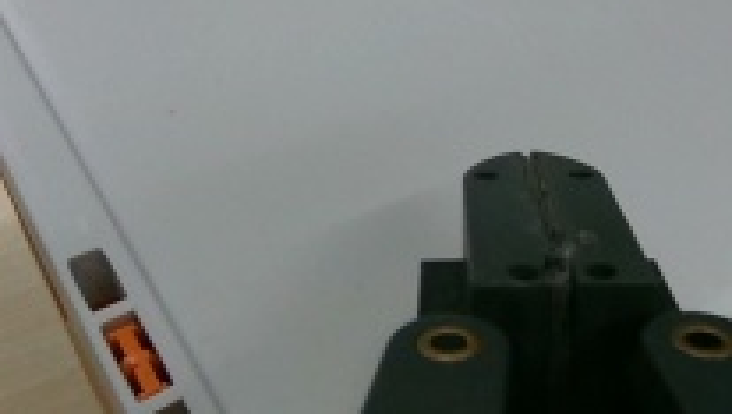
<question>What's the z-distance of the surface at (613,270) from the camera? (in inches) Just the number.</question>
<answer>3.0</answer>
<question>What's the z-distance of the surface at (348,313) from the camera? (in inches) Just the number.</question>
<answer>3.8</answer>
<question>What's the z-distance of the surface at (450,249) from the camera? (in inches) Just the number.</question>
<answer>4.0</answer>
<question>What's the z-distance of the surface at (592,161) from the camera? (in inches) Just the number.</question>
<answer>4.8</answer>
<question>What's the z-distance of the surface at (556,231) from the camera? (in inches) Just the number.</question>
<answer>3.3</answer>
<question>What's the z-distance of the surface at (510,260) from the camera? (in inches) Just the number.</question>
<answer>3.1</answer>
